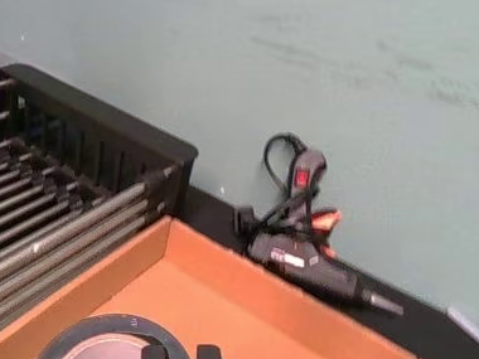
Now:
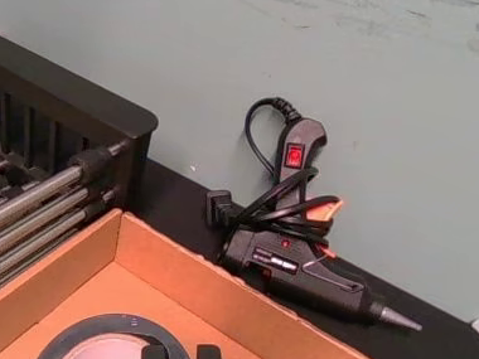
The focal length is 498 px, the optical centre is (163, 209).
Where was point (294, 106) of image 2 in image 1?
[301, 139]
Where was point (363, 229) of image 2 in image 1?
[358, 236]
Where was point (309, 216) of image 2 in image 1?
[314, 223]
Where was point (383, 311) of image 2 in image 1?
[372, 297]
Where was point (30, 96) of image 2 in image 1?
[102, 133]
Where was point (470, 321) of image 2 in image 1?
[445, 309]
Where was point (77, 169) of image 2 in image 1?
[140, 185]
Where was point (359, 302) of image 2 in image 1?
[354, 290]
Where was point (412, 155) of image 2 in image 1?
[392, 177]
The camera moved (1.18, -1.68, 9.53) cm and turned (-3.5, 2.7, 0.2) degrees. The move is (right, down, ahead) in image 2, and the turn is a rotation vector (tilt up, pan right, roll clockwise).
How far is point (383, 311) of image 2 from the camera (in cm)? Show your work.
In image 1: (372, 297)
Lens distortion: small
Without the rotation = (372, 297) rotated by (3.5, -2.7, -0.2) degrees = (343, 264)
Disparity in y = 264 - 311 = -47 px
Pixels from centre = 264 - 209 = 55 px
Depth = (focal length × move down - pixels from centre × move ahead) / disparity = (498 × (-1.68) - 55 × 9.53) / (-47) = (-836.64 - 524.15) / (-47) = -1360.79 / (-47) = 29.0 cm
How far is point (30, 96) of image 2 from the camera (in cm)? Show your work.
In image 1: (102, 133)
Lens distortion: small
Without the rotation = (102, 133) rotated by (3.5, -2.7, -0.2) degrees = (77, 101)
Disparity in x = 77 - 30 = 47 px
Pixels from centre = 77 - 163 = -86 px
Depth = (focal length × move right - pixels from centre × move ahead) / disparity = (498 × 1.18 - (-86) × 9.53) / 47 = (587.64 - (-819.58)) / 47 = 1407.22 / 47 = 29.9 cm
